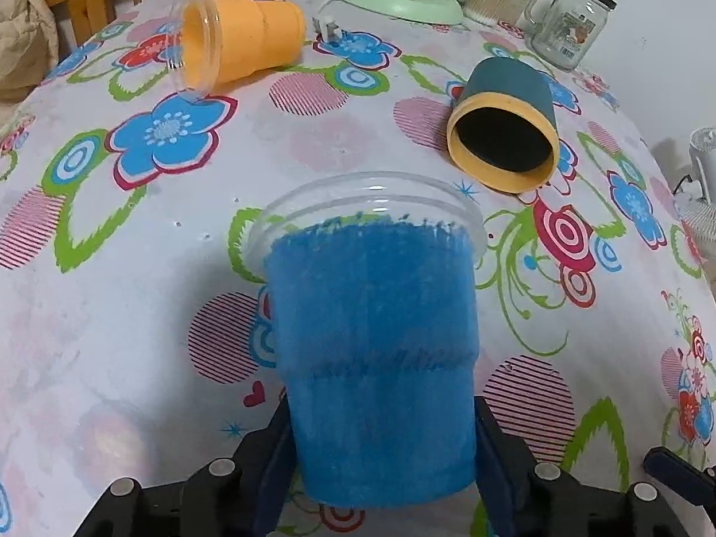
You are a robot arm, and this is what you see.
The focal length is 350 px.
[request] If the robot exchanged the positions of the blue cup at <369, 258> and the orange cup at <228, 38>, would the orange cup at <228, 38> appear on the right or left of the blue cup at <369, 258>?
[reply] right
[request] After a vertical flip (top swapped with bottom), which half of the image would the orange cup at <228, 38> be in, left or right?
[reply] left
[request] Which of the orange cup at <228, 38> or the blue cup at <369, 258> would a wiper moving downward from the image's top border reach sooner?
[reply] the orange cup
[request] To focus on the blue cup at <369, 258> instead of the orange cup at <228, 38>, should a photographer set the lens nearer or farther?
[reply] nearer
